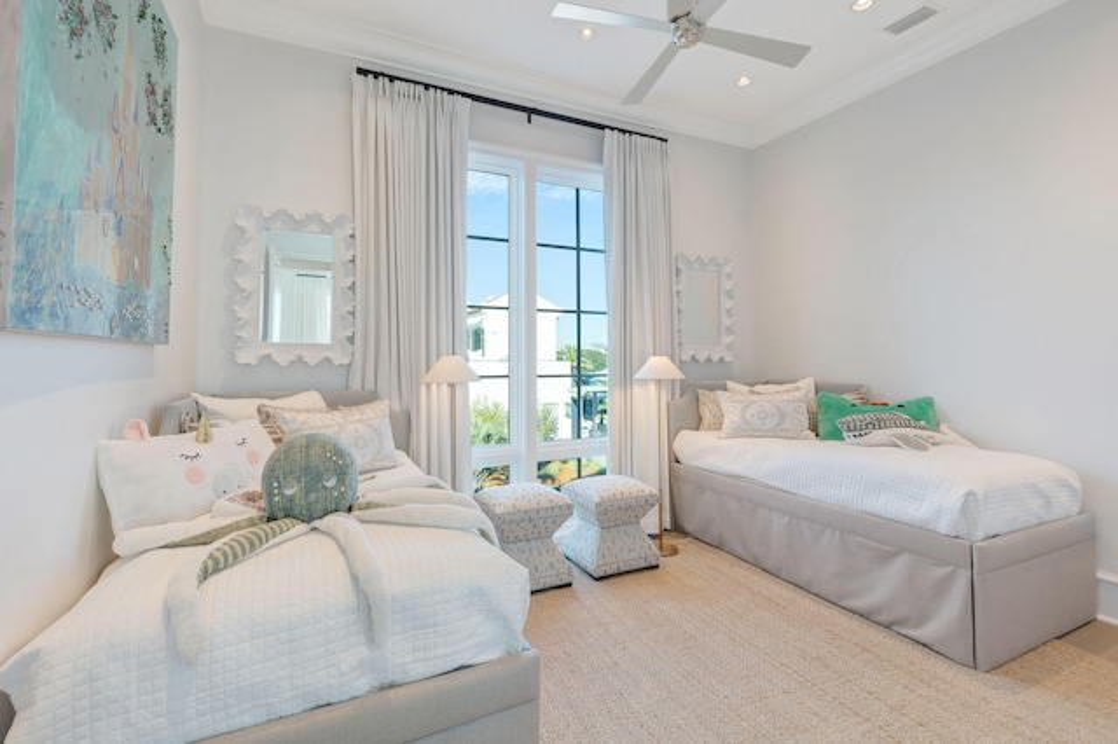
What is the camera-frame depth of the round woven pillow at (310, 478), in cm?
146.0
